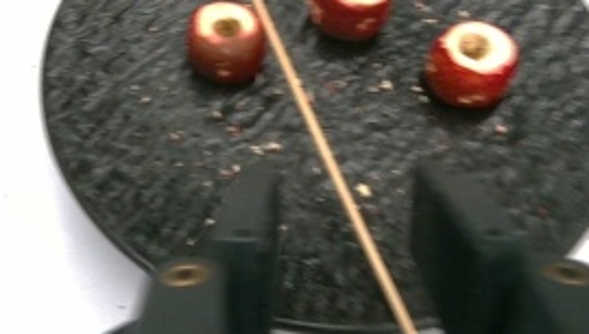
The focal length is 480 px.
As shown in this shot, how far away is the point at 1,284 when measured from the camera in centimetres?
14.9

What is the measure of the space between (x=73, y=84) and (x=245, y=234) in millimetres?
115

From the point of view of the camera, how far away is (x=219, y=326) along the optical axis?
0.06 m

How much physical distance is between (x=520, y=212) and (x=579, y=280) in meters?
0.09

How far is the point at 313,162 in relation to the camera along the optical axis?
16.4 centimetres

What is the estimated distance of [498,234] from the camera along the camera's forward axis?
0.07m

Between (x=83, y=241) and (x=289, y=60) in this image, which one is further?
(x=289, y=60)

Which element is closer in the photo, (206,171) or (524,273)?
(524,273)

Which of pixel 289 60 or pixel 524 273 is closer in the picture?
pixel 524 273

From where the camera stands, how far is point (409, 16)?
7.92 inches

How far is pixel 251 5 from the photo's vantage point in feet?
0.65

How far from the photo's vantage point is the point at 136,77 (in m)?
0.17

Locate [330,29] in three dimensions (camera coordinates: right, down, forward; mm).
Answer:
(14, -54, 185)

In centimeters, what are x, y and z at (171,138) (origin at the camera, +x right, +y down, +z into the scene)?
(-4.2, -1.0, 16.2)

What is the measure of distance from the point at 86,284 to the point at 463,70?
0.14m

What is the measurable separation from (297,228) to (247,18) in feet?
0.26

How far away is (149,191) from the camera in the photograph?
147 mm

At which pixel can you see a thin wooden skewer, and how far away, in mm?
(297, 94), 177 mm
